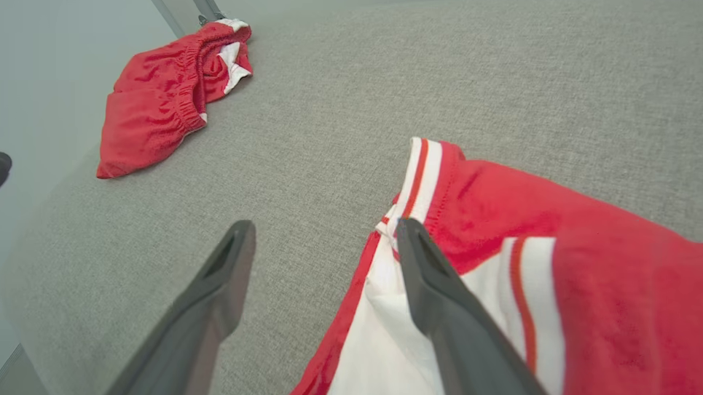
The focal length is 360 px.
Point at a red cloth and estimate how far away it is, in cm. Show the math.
Position in the image: (181, 76)
Edges: (100, 149), (247, 25)
Size in pixels = sqrt((247 - 100)^2 + (149 - 25)^2) = 192 px
Physical size: about 21.6 cm
Distance from the camera = focal length * physical size / size in pixels = 360 * 21.6 / 192 = 40.5 cm
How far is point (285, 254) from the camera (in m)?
0.22
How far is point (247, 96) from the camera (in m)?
0.35
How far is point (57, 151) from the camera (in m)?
0.66
